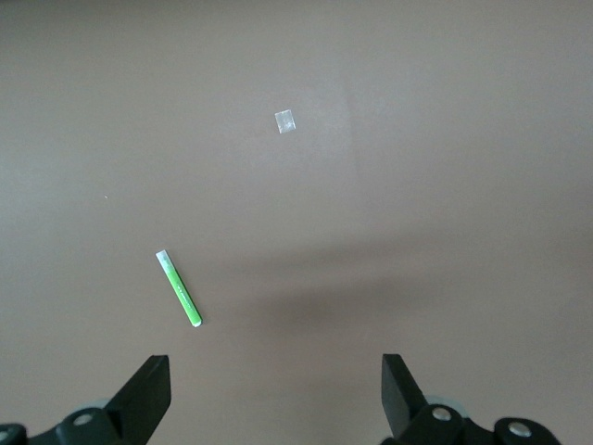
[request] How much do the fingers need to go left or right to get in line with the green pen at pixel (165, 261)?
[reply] 200 mm to the left
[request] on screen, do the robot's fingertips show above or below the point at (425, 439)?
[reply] Above
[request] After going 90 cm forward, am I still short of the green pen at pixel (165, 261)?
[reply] No
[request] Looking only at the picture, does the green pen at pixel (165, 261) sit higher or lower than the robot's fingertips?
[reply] Higher
